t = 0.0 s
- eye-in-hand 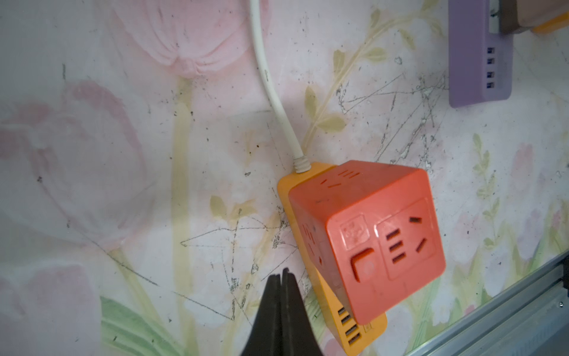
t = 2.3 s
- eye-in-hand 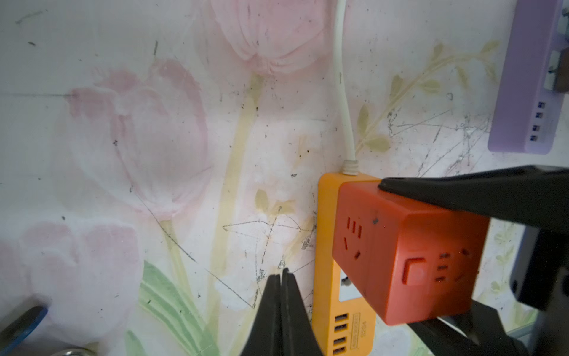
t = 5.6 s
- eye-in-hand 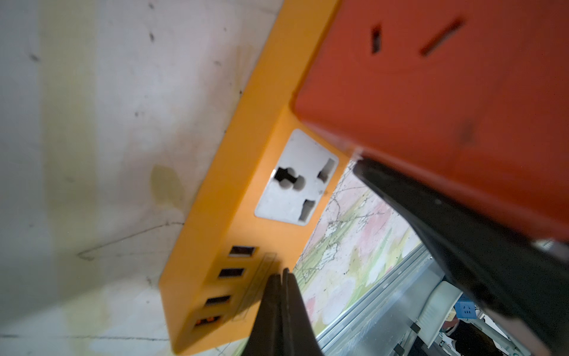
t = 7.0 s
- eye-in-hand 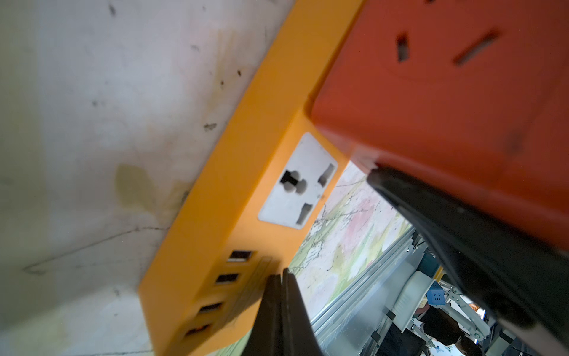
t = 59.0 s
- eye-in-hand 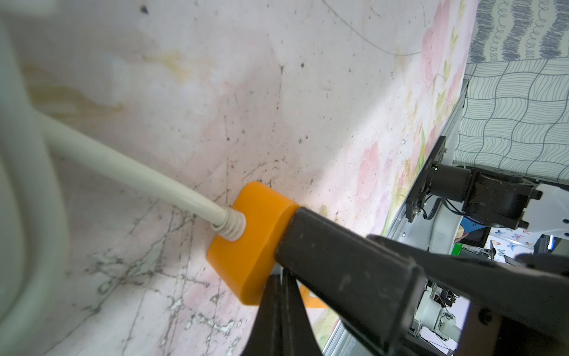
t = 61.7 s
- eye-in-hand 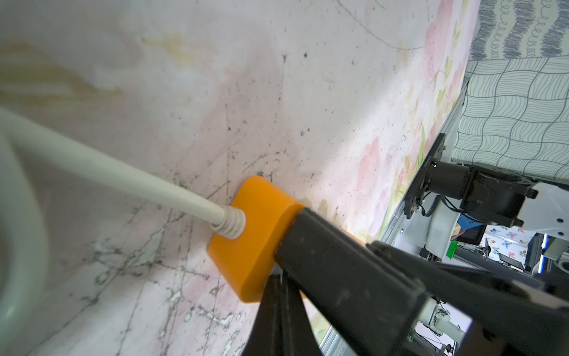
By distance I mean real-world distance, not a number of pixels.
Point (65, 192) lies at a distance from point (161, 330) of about 3 inches.
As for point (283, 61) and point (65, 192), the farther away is point (283, 61).
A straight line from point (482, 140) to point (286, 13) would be 31 inches long.
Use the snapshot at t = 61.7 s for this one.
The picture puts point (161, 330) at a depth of 4 inches.
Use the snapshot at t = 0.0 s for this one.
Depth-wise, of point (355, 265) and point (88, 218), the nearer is point (355, 265).
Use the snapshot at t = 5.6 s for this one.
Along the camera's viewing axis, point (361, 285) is 11 inches out.
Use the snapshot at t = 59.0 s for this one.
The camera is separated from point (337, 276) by 3 inches.
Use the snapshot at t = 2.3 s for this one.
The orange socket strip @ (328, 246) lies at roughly 7 inches from the camera.
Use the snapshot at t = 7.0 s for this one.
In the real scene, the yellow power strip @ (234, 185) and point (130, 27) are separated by 2 inches, point to point.
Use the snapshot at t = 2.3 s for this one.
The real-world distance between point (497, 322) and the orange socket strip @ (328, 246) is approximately 4 inches.
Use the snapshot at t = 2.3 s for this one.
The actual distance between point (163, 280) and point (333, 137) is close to 7 inches.
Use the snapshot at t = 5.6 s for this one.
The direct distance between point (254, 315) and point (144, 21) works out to 5 inches.
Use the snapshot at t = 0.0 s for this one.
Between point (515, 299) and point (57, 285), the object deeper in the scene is point (515, 299).
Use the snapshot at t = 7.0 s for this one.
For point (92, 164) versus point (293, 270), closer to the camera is point (92, 164).
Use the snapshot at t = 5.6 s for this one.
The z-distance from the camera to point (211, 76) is 3 inches.
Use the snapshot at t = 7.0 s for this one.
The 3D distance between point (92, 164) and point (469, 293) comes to 5 inches.
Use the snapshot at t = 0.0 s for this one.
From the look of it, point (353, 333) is 7 inches from the camera.
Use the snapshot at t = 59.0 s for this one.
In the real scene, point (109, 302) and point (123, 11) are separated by 4 inches, point to point.
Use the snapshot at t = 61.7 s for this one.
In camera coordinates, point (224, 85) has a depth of 3 inches.
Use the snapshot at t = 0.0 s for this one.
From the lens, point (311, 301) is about 8 inches away.
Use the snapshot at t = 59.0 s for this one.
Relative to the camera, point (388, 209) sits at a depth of 12 inches.
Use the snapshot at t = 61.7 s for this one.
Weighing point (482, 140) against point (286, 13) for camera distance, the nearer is point (286, 13).
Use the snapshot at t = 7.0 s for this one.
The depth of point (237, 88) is 3 inches.
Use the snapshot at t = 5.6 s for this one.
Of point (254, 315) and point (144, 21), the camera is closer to point (144, 21).
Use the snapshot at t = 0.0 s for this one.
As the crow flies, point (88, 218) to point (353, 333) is 9 inches.
